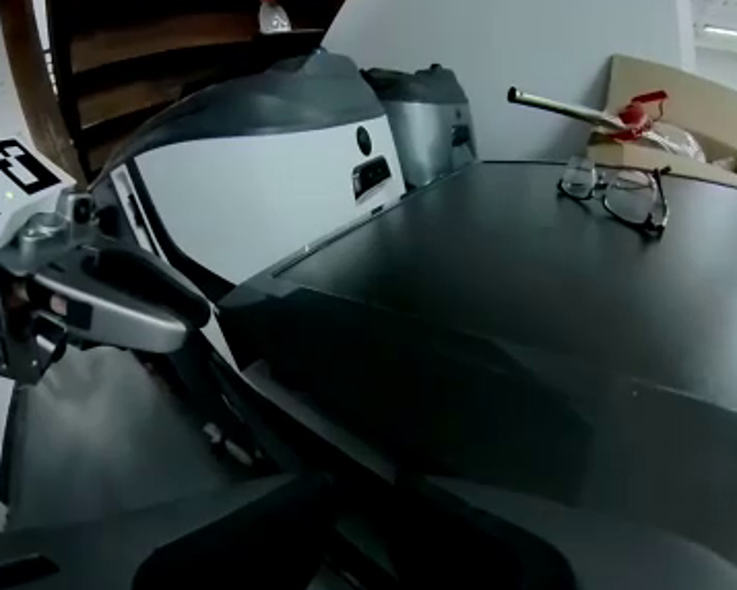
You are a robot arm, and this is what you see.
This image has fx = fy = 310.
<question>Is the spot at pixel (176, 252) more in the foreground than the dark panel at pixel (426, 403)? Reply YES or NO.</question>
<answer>NO</answer>
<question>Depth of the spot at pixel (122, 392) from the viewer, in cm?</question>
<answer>155.9 cm</answer>
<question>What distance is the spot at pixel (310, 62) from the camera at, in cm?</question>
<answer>42.8 cm</answer>
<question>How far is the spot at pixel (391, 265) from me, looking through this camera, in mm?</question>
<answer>233 mm</answer>
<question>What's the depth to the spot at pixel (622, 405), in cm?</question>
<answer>9.5 cm</answer>
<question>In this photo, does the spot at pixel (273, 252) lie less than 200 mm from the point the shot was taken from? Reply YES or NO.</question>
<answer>NO</answer>
